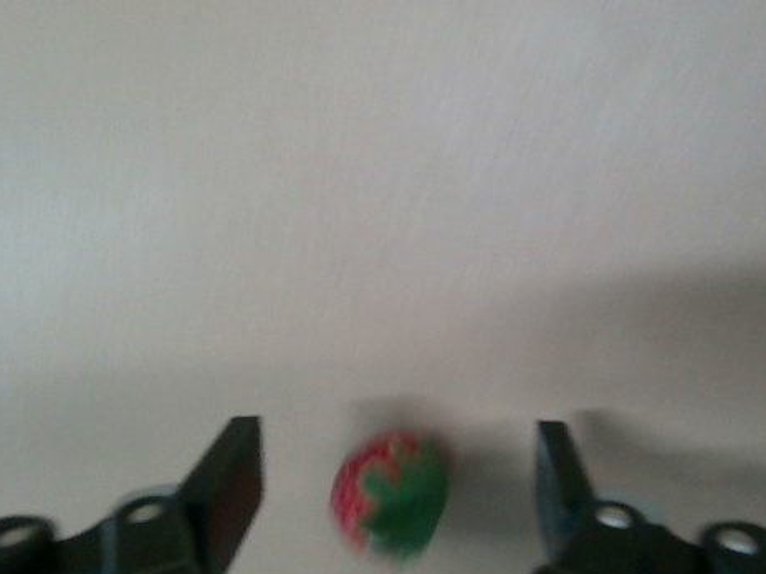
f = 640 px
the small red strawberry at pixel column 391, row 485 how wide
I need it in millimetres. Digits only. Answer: 30
